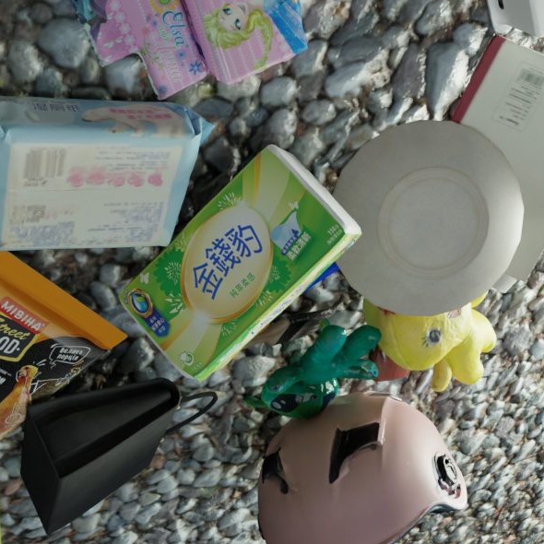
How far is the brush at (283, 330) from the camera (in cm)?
85.6
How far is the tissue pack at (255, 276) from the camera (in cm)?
76.1
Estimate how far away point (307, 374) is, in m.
0.85
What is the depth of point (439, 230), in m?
0.78
